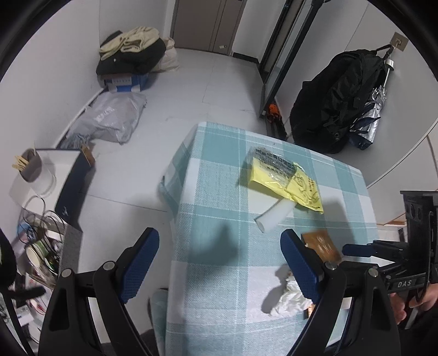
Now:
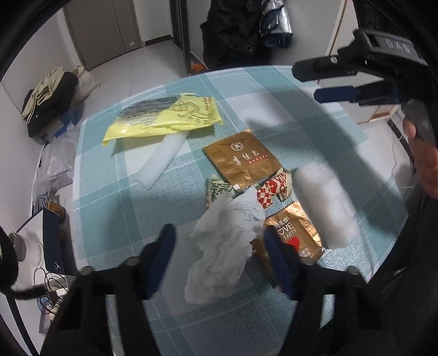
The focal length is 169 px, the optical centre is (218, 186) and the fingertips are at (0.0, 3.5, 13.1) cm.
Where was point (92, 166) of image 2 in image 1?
[212, 181]
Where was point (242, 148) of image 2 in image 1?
[322, 241]
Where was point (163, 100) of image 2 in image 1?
[287, 165]
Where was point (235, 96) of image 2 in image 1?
[324, 185]
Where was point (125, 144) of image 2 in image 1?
[249, 182]
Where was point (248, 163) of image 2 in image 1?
[326, 252]
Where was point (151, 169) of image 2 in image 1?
[271, 220]
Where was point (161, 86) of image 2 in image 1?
[280, 143]
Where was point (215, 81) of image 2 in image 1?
[315, 163]
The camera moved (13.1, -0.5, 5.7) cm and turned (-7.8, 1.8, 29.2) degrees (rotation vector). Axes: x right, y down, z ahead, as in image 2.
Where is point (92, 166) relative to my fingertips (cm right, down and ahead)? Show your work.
Match in image 1: (212, 181)
Lens distortion: too large to triangulate
Depth: about 16.2 cm
Right of the camera: about -15.3 cm
Down from the camera: about -2.4 cm
From the fingertips = (right, down, depth) - fingertips = (-15.3, -2.4, 16.2) - (0.0, 3.5, 13.1) = (-15.3, -5.9, 3.1) cm
Between the fingers? no
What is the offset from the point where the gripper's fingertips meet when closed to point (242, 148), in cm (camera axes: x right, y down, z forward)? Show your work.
Match in image 1: (322, 241)
Lens distortion: too large to triangulate
Depth: about 16.4 cm
Right of the camera = (x - centre x) * depth / focal length = (242 - 218) * 16.4 / 169 = 2.3 cm
Down from the camera = (y - centre y) * depth / focal length = (148 - 186) * 16.4 / 169 = -3.7 cm
From the fingertips = (right, down, depth) - fingertips = (2.3, -3.7, 16.4) - (0.0, 3.5, 13.1) = (2.3, -7.2, 3.3) cm
Between the fingers? no
